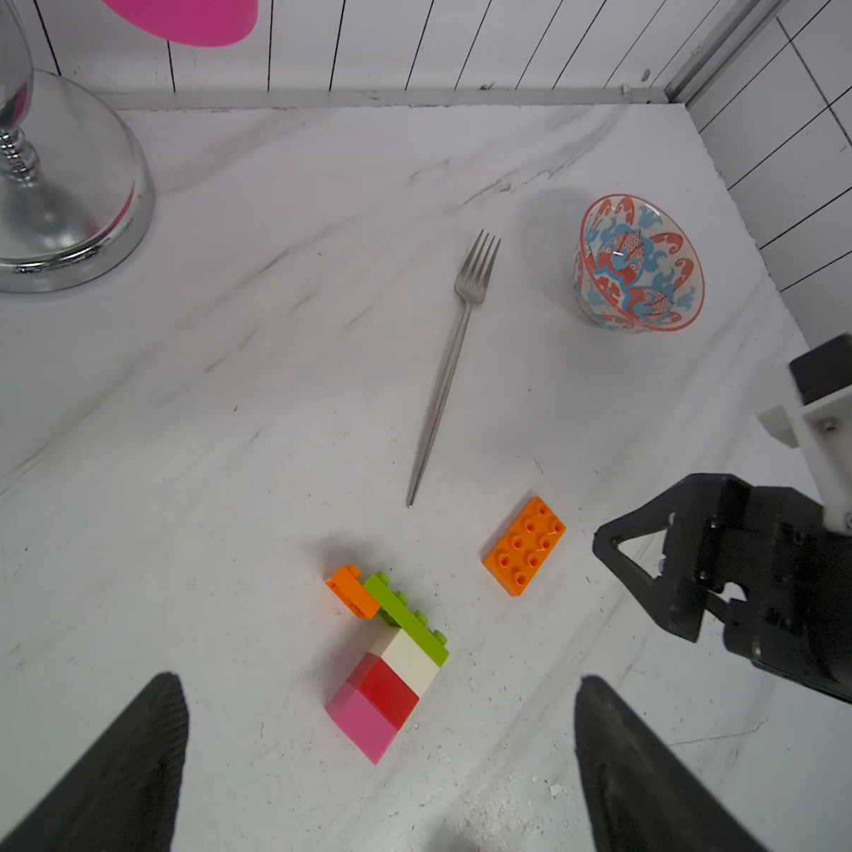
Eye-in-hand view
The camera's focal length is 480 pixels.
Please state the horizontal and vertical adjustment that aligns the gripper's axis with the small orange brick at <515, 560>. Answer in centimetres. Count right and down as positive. (8.9, 13.7)
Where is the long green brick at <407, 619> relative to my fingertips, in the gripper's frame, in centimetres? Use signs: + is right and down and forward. (1.2, 13.0, 13.8)
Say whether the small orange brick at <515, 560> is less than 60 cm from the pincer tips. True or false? true
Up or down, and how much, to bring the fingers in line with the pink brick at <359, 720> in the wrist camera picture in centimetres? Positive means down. 15.7
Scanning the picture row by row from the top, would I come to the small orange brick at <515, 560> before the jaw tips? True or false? true
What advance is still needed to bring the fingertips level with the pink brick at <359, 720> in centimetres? 10.0
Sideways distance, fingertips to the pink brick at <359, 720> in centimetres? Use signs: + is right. -1.4
